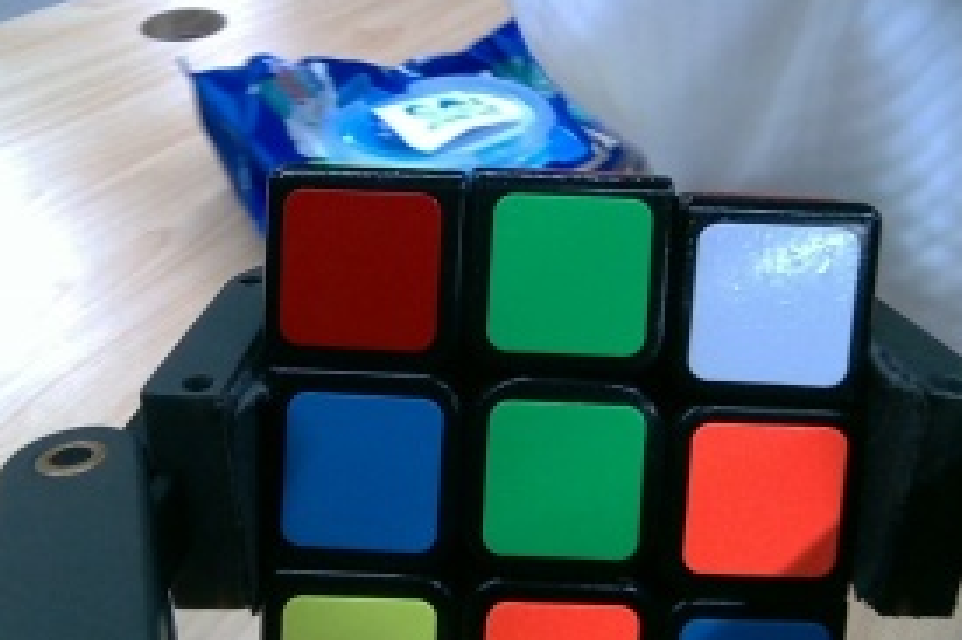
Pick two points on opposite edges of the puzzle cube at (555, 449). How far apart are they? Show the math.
True span ≈ 6.0 cm
Opposite edges: (268, 441), (852, 459)
Apparent span = √((852 - 268)² + (459 - 441)²) = 584 px
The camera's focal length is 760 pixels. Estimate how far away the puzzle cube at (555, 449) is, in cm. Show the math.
Depth = focal length · true span / apparent span = 760 · 6.0 / 584 = 7.8 cm
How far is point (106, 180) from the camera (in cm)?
32.5
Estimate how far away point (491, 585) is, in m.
0.079
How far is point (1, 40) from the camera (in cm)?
42.8
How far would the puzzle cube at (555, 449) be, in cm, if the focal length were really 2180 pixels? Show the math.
Depth = focal length · true span / apparent span = 2180 · 6.0 / 584 = 22.4 cm
